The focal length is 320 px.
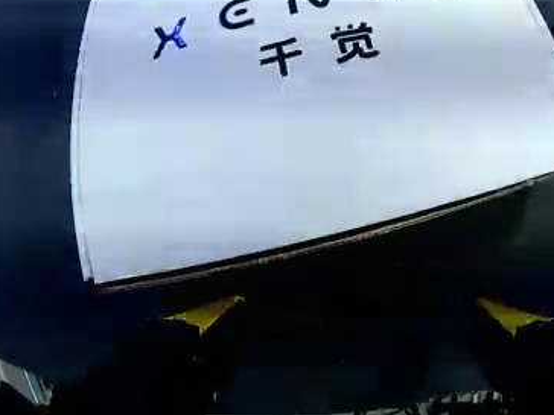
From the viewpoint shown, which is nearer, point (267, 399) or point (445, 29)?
point (445, 29)

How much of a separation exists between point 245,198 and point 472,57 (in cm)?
8.9

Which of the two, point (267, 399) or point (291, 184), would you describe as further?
point (267, 399)

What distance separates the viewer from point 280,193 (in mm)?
96

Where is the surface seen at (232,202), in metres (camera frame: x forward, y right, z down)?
(0.099, -0.014, -0.001)

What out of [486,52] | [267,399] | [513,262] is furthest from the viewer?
[267,399]

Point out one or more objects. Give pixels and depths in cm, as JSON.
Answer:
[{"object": "flat-lying white box", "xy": [326, 90], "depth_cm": 9.5}]

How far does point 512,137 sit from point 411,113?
36 mm

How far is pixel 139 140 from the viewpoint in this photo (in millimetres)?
108

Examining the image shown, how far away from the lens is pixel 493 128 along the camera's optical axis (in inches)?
3.28

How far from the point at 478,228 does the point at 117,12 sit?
191 mm

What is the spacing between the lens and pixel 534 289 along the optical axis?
11.1 centimetres

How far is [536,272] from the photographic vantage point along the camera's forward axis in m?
0.11

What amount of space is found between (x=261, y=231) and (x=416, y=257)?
0.225 ft

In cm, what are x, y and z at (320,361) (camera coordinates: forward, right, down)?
(13.0, 1.6, 6.8)

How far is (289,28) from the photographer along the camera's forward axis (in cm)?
9.9

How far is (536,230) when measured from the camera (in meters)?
0.11

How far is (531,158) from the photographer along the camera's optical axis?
0.08 m
